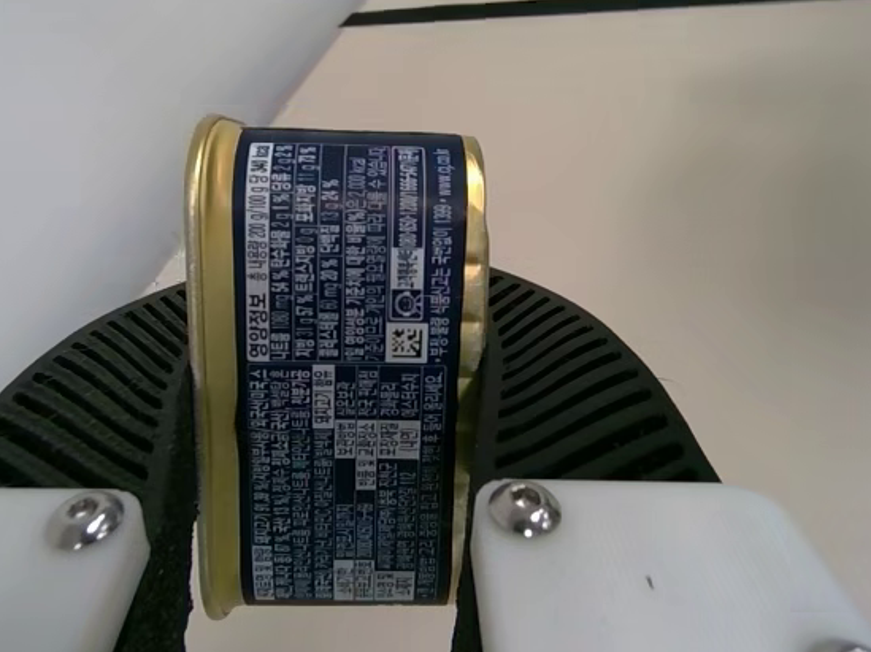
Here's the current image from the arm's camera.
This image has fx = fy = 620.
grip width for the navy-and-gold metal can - 5cm.
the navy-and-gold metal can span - 8cm.
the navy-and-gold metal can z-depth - 10cm.
